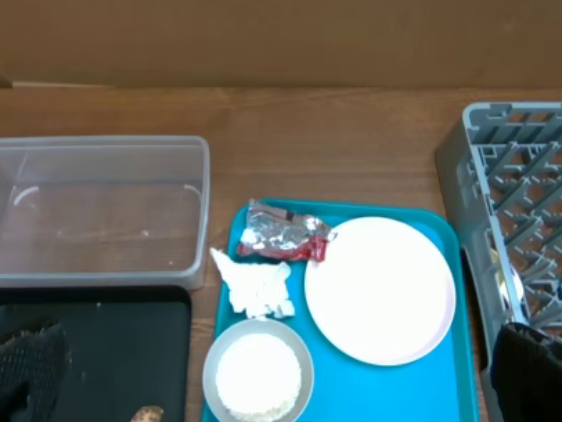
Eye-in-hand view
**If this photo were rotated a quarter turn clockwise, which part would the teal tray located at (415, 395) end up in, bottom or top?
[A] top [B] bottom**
[B] bottom

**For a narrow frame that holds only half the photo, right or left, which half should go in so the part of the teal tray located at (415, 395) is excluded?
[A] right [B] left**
[B] left

